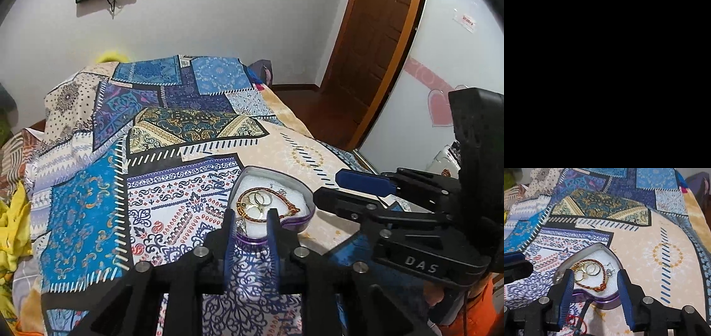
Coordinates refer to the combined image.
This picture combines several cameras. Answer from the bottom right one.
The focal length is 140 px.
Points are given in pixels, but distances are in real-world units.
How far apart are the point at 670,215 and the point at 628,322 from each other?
452 mm

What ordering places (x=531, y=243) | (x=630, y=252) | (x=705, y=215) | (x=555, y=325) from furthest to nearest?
(x=705, y=215)
(x=531, y=243)
(x=630, y=252)
(x=555, y=325)

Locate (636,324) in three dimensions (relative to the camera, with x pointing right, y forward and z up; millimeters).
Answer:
(17, 70, -40)

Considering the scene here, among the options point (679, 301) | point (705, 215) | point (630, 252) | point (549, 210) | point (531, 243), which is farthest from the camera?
point (705, 215)

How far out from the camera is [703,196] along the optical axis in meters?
1.00

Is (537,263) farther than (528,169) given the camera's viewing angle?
No

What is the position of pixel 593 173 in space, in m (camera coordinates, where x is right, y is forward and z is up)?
(-0.062, 0.596, 0.373)

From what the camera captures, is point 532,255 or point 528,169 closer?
point 532,255

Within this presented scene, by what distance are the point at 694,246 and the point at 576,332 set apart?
247 millimetres

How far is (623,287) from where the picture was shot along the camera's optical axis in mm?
101

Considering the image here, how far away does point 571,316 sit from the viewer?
0.17 m

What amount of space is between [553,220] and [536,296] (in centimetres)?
18.6

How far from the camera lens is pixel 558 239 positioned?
0.922 ft

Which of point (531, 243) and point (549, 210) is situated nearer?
point (531, 243)

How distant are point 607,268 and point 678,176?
0.59 m

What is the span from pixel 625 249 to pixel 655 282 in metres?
0.08

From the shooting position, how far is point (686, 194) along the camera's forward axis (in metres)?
0.49

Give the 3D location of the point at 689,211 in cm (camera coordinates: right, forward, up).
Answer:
(31.0, 45.0, 14.0)

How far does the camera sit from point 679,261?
0.21 metres

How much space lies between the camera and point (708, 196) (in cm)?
100.6

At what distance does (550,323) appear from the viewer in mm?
65

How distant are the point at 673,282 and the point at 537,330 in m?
0.18

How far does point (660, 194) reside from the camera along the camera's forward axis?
514 millimetres
